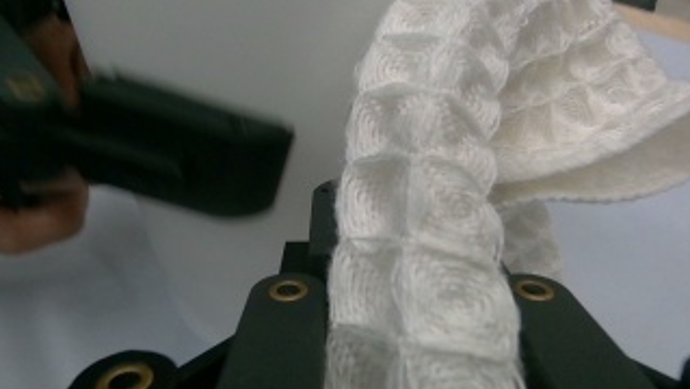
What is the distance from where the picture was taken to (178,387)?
6.1 centimetres

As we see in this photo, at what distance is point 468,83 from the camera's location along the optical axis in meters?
0.08

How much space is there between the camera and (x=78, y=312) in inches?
8.10

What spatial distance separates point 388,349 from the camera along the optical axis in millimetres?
64

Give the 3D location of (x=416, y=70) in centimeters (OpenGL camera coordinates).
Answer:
(1.2, 2.1, -8.1)

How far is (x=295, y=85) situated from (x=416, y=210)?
0.06m

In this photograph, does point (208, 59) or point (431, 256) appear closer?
point (431, 256)

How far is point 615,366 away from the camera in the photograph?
2.36 inches

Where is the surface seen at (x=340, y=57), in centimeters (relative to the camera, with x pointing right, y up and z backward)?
(-0.1, 3.4, -11.6)

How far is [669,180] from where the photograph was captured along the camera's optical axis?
0.429 feet

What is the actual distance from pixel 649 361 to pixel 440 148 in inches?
6.01

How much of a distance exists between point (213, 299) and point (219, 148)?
72mm

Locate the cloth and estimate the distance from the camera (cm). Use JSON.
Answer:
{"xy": [450, 202], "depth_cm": 7.1}

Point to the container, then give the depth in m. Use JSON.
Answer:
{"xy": [210, 39], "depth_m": 0.108}

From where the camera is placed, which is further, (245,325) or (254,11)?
(254,11)

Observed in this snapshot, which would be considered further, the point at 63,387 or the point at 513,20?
the point at 63,387

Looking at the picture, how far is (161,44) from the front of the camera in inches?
4.27

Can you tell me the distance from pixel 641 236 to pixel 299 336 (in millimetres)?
206

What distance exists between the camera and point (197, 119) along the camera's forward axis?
110mm
